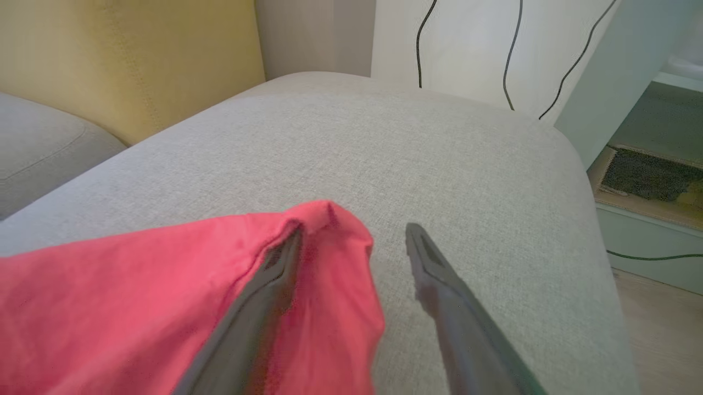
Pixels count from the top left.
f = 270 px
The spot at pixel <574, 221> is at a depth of 24.3 cm.
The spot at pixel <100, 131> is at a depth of 42.7 cm.
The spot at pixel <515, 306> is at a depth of 17.4 cm.
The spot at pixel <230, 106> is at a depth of 36.8 cm.
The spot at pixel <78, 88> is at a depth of 39.2 cm.
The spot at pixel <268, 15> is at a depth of 53.5 cm.
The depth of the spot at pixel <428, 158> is 28.4 cm.
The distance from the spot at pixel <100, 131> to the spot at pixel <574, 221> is 66.5 cm.
